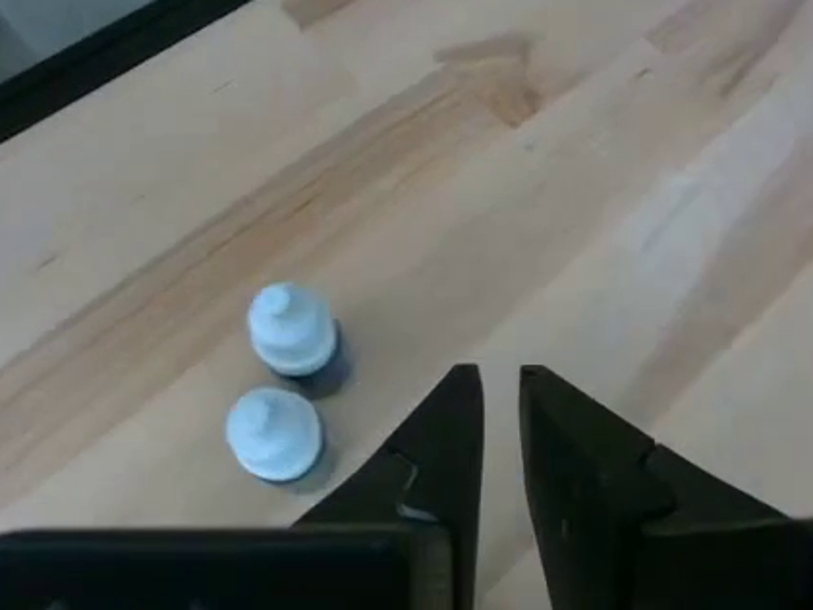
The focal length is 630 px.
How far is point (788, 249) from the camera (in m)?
0.184
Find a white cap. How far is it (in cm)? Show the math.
Position in the image: (275, 441)
Edges: (226, 435), (321, 435)
Apparent size = 321 - 226 = 95 px
True size ~ 1.9 cm
Distance from the camera = focal length * true size / apparent size = 630 * 1.9 / 95 = 12.6 cm
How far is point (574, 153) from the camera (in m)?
0.194
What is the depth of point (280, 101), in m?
0.198
